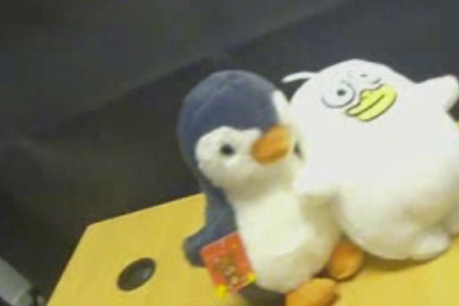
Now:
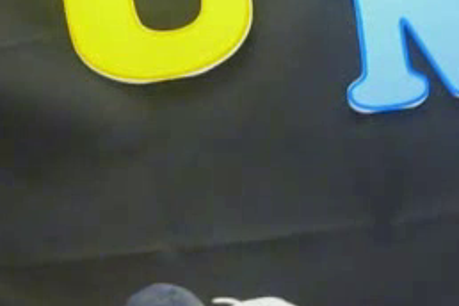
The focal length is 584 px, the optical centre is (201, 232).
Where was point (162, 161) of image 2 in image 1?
out of view
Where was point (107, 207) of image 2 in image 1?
[137, 37]
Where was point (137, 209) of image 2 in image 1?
[170, 29]
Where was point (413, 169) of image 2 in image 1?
out of view
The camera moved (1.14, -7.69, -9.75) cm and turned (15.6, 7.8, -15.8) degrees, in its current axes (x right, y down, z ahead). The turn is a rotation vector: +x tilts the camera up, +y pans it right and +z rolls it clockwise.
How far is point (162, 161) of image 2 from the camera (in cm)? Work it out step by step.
Match in image 1: out of view, so can't triangulate
Depth ≈ 85.0 cm
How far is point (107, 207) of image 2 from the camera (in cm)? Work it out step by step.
Match in image 1: (137, 37)
Lens distortion: too large to triangulate
Depth ≈ 88.8 cm
